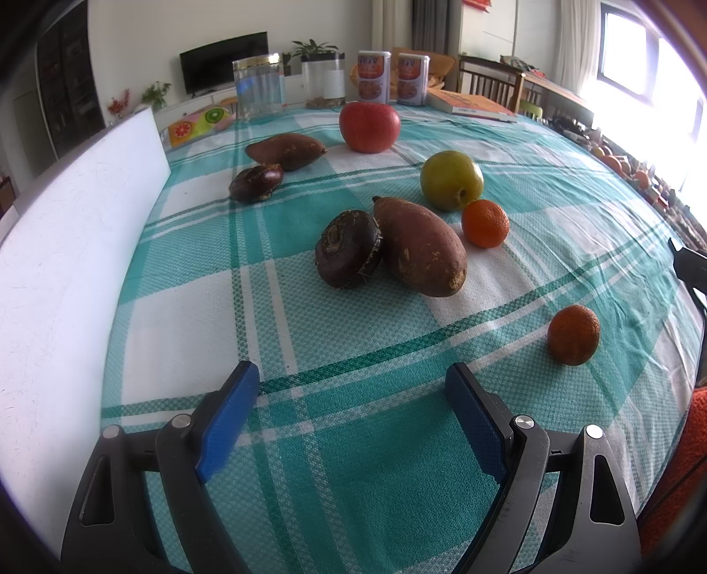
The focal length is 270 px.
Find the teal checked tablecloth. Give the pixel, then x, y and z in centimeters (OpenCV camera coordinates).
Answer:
(309, 336), at (-2.0, 2.1, 13.2)

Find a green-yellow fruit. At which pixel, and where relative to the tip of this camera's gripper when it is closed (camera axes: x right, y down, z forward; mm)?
(452, 180), offset (74, -115, 44)

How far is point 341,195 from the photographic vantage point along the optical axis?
212mm

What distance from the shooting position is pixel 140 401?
10.2 cm

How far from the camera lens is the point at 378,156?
0.266 meters

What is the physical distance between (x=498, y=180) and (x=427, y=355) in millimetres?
230

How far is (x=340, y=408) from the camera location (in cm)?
10.8

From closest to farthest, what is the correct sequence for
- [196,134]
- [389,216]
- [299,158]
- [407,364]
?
[407,364] < [389,216] < [299,158] < [196,134]

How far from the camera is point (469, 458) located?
0.297 ft

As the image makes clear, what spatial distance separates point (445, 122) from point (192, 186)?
16.08 inches

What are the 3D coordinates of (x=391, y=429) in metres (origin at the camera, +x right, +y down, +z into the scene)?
(0.017, 0.057, 0.102)

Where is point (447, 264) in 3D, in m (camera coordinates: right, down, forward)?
(0.043, -0.012, 0.114)

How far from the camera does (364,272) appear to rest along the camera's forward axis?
13.0 centimetres

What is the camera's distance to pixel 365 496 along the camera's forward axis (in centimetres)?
8.4

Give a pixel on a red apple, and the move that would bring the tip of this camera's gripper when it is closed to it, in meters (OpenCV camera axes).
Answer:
(369, 127), offset (0.021, -0.205, 0.114)

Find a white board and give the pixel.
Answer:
[66,247]

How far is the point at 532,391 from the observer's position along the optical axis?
0.346 feet

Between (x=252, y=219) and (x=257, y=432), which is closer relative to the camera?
(x=257, y=432)

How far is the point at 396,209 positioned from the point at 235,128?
0.398m

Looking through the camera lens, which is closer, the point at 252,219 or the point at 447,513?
the point at 447,513

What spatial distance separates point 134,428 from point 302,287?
0.406ft
